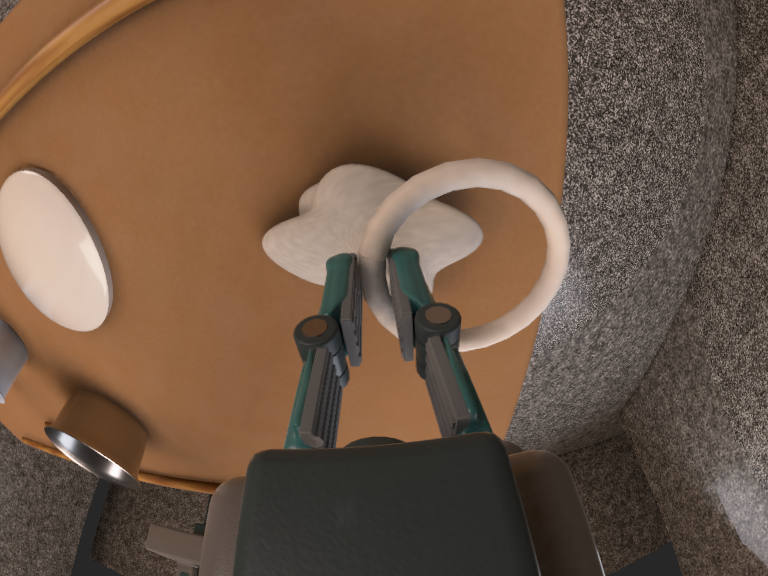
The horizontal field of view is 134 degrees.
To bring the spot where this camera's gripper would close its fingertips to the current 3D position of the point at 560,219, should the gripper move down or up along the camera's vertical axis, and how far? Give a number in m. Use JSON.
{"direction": "up", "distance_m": 0.032}

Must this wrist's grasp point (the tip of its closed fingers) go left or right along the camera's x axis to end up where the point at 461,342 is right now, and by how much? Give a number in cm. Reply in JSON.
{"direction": "right", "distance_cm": 4.4}

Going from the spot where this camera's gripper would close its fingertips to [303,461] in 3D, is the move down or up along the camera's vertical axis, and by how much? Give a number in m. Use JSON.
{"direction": "down", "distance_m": 0.018}

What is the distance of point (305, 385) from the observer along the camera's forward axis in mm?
85

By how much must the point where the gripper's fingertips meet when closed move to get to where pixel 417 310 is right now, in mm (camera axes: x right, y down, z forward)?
(15, 6, -25)

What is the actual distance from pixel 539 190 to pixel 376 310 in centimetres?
8.8

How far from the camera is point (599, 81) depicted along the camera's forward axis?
2.528 feet

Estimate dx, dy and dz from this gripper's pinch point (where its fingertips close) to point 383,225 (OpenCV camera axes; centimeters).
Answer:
(0.3, -2.6, -1.1)

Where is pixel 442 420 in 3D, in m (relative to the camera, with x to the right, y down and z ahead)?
(0.017, 0.038, 0.087)

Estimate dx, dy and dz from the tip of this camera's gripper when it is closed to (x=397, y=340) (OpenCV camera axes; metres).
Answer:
(0.015, 0.044, 0.151)

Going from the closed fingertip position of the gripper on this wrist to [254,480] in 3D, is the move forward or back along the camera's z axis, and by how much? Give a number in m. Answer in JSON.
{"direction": "back", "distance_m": 0.105}

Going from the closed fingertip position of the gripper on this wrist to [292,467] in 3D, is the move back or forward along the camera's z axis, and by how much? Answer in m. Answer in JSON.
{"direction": "back", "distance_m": 0.104}

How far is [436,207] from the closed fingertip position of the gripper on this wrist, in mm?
71

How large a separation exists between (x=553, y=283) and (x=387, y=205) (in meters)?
0.089

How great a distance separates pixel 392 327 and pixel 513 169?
0.089 m

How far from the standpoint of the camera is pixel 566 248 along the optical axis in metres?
0.134

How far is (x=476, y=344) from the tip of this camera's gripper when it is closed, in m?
0.066

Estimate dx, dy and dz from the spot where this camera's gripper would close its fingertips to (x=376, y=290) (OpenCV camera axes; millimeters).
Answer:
(0, -1, 6)

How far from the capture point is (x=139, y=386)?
0.324m

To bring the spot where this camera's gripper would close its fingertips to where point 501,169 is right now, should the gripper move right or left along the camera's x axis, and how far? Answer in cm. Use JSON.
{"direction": "right", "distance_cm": 4.8}
